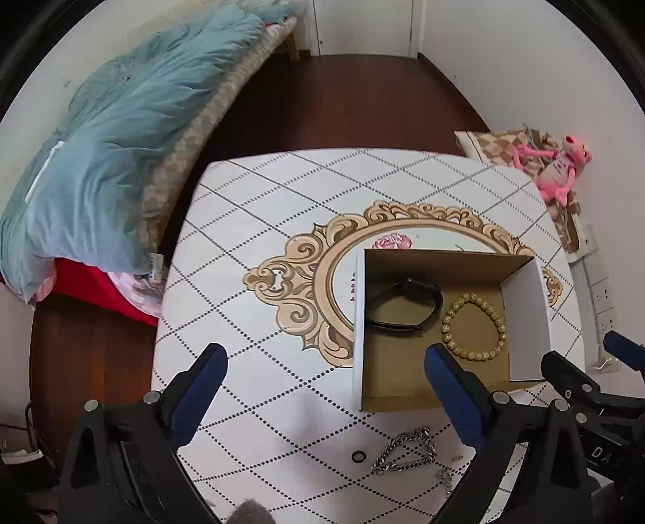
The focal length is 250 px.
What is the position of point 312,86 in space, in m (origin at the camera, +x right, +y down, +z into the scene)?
(-0.078, -1.202, 1.252)

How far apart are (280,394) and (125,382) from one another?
2.965ft

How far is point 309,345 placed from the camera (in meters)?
0.233

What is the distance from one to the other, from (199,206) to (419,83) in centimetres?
175.5

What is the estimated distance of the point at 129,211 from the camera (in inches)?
10.75

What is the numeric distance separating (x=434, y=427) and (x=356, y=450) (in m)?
0.079

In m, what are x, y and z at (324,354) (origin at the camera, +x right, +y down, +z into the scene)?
(0.000, 0.077, 0.229)

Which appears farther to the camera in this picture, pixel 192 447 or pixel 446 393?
pixel 192 447

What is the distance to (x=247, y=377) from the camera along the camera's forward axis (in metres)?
0.224

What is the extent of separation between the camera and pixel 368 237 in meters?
0.274

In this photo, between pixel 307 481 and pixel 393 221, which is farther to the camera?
pixel 393 221

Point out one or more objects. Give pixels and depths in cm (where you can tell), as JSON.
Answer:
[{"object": "wooden bead bracelet", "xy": [474, 327]}, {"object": "open cardboard box", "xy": [524, 319], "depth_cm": 18.6}, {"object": "small black ring", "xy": [358, 456]}, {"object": "table", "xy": [262, 210], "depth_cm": 30.0}, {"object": "black band", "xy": [403, 308]}, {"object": "blue quilt", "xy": [101, 141]}]

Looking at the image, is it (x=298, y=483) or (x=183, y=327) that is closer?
(x=298, y=483)

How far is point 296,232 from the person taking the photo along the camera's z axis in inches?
11.16

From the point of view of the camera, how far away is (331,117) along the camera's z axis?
1.074 metres

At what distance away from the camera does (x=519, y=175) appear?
302 mm

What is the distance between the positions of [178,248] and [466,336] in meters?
0.362

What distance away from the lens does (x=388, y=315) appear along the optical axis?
0.236 meters
